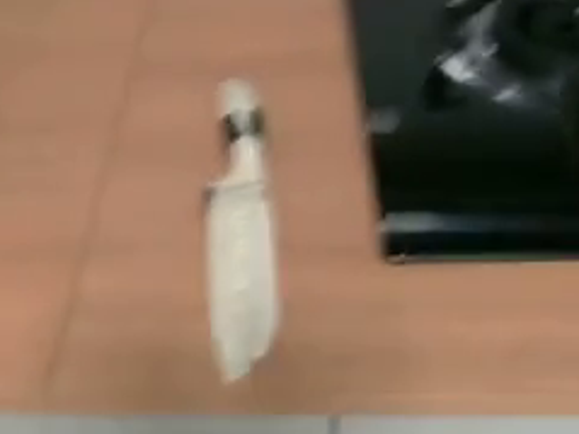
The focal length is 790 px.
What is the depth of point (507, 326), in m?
0.430
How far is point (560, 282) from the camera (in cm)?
44.7
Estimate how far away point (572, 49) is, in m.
0.594
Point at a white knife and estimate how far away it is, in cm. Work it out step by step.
Location: (241, 226)
Edge pixels: (206, 232), (271, 229)
Size in the image = √((271 − 206)² + (232 − 229)²) = 65 px
Real size ≈ 4.1 cm
Distance = focal length × real size / size in the image = 790 × 4.1 / 65 = 49.8 cm
